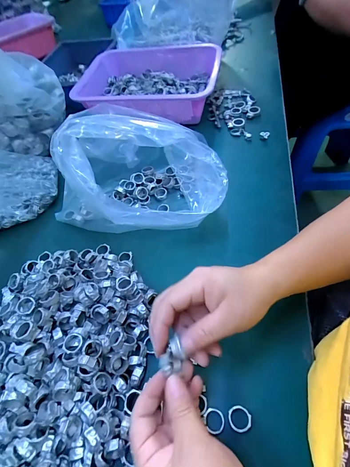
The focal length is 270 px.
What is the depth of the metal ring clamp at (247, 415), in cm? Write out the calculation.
Endpoints: (239, 405), (239, 433)
Physical span: about 2.9 cm
Apparent span = 433 - 405 = 28 px
Depth = focal length * physical span / apparent span = 270 * 2.9 / 28 = 28.0 cm
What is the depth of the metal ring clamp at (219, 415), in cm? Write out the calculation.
Endpoints: (213, 408), (213, 434)
Physical span: about 2.7 cm
Apparent span = 434 - 408 = 26 px
Depth = focal length * physical span / apparent span = 270 * 2.7 / 26 = 28.0 cm
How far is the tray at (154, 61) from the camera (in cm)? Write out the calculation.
Endpoints: (89, 66), (214, 87)
Physical span: about 27.8 cm
Apparent span = sqrt((214 - 89)^2 + (87 - 66)^2) = 127 px
Depth = focal length * physical span / apparent span = 270 * 27.8 / 127 = 59.1 cm
